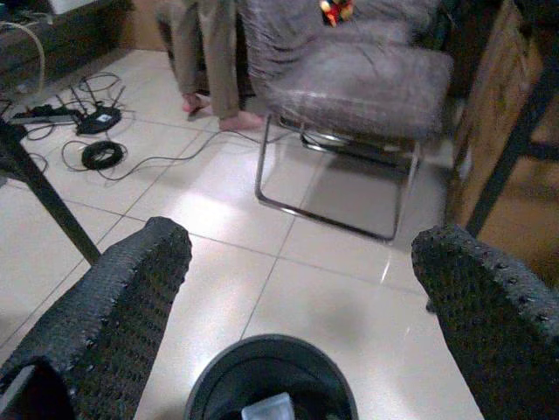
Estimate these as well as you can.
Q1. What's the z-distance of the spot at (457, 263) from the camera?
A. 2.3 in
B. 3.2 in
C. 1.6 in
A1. B

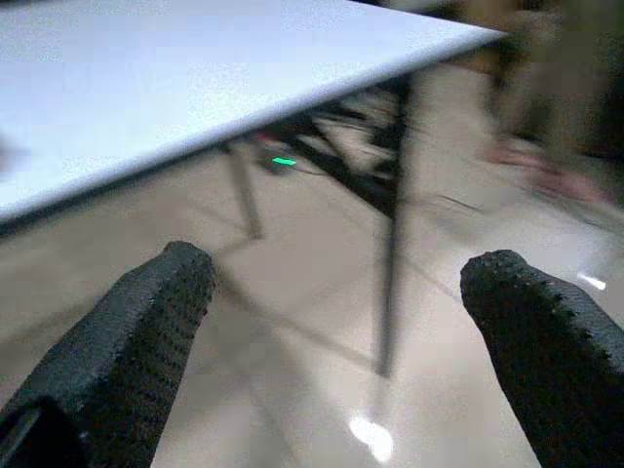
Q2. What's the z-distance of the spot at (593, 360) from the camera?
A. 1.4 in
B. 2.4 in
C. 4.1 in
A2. B

